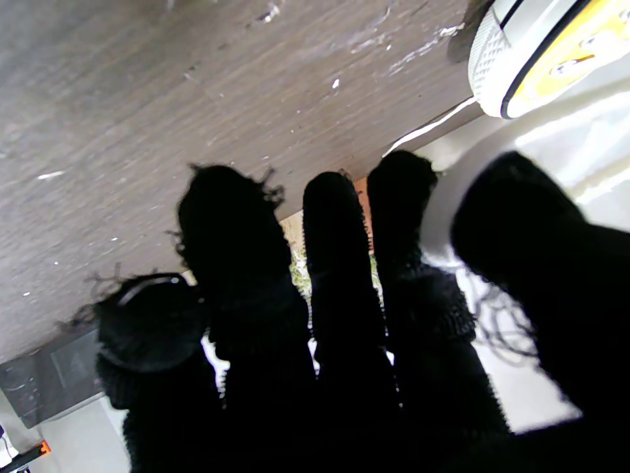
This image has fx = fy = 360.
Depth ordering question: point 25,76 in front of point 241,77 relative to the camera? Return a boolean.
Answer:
true
